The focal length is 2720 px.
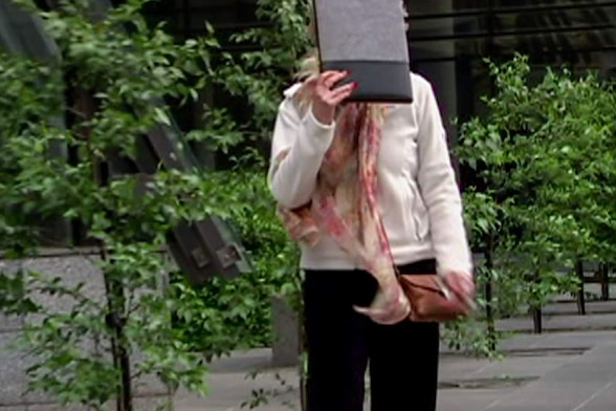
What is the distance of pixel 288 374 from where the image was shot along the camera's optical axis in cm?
2293

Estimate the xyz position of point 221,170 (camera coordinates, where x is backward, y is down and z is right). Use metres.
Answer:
(-14.42, -0.19, -0.46)

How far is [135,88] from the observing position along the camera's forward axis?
1117cm

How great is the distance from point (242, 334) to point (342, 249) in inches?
180

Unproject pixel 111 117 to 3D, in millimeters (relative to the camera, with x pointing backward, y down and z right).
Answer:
(-11111, -358, -803)

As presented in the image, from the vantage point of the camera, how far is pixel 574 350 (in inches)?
982

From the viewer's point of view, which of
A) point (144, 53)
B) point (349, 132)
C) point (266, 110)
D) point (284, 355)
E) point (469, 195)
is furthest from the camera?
point (284, 355)

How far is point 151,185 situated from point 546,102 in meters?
15.5

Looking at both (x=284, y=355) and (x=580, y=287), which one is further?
(x=580, y=287)

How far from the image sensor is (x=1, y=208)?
36.8 ft

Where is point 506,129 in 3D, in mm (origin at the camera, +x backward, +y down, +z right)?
(-25561, -713, 1863)

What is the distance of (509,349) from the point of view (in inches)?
1007

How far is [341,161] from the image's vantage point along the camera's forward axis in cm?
757

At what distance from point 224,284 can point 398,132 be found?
6164 mm

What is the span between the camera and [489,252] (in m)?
23.5

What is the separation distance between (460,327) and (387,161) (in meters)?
10.8

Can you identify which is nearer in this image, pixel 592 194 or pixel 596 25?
pixel 592 194

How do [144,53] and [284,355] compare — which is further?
[284,355]

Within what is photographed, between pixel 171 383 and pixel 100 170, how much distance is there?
1029mm

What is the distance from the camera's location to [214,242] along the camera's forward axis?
1460cm

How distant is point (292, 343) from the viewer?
23.2 m

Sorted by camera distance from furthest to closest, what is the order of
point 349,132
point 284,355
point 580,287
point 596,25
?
point 596,25
point 580,287
point 284,355
point 349,132

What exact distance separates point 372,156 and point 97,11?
167 inches
